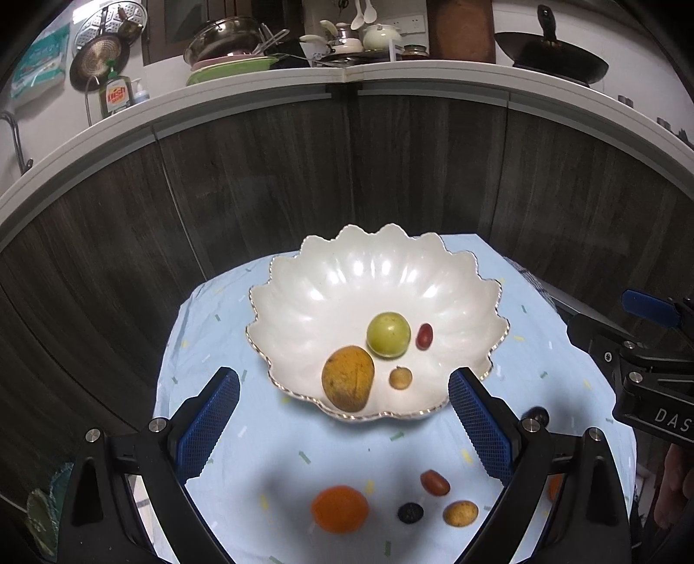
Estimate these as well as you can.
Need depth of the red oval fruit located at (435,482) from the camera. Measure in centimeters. 17.6 cm.
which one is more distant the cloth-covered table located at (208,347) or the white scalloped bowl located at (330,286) The white scalloped bowl.
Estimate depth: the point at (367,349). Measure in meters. 0.299 m.
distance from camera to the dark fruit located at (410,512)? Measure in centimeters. 15.9 cm.
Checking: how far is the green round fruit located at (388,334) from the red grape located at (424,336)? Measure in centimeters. 4.9 cm.
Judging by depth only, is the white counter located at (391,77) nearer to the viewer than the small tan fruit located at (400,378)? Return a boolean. False
